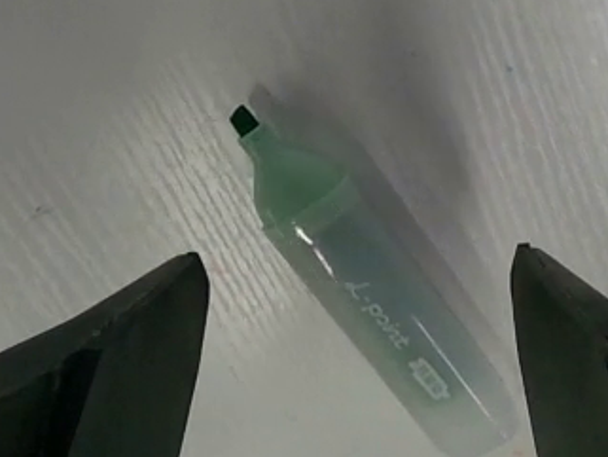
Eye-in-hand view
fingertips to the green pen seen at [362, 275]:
0.03 meters
